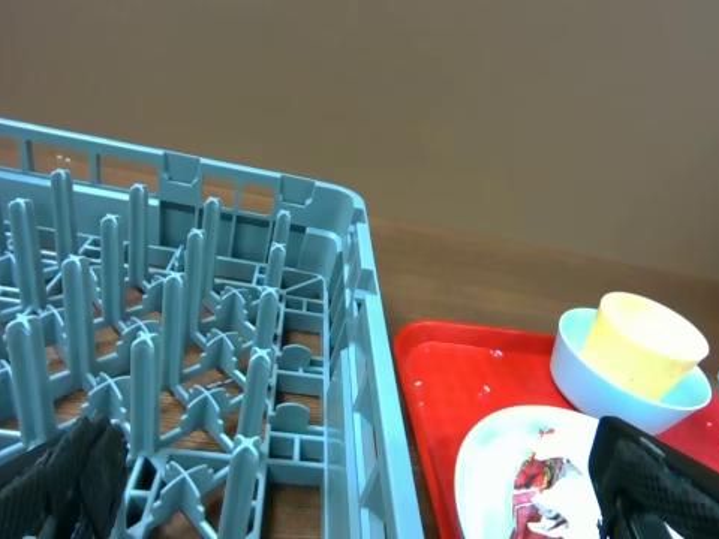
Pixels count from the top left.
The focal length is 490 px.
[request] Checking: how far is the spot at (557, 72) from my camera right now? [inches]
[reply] 21.9 inches
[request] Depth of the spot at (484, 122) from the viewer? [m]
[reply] 0.579 metres
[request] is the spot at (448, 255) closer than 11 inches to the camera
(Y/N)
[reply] N
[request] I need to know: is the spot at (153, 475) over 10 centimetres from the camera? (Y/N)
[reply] Y
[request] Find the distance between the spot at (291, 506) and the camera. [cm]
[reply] 26.4 centimetres
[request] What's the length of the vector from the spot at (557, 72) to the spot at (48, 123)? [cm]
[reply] 58.2 centimetres
